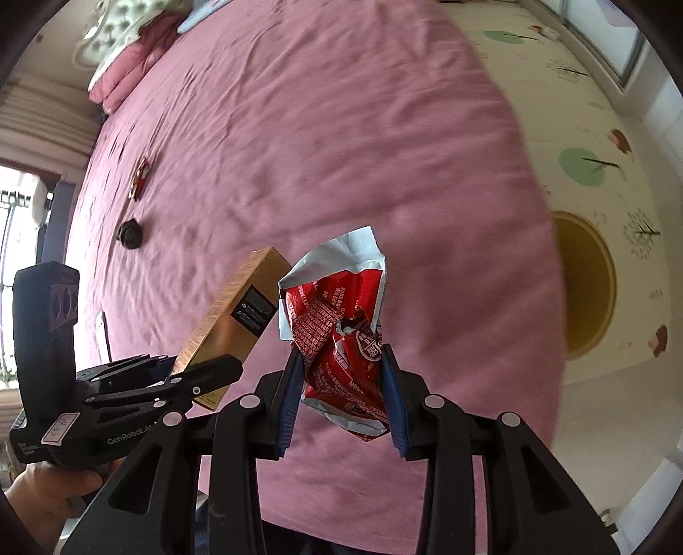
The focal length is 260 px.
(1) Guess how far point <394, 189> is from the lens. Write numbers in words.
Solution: twenty-two centimetres
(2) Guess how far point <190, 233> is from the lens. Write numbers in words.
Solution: thirty-three centimetres
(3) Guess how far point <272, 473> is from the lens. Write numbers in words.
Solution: twenty-three centimetres
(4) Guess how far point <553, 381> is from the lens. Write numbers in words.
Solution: sixteen centimetres
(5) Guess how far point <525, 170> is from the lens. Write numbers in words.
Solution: nineteen centimetres
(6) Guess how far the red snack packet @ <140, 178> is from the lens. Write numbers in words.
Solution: forty-two centimetres
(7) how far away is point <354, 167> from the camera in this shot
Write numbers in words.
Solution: twenty-four centimetres
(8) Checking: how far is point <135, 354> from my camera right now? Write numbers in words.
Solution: thirty-eight centimetres
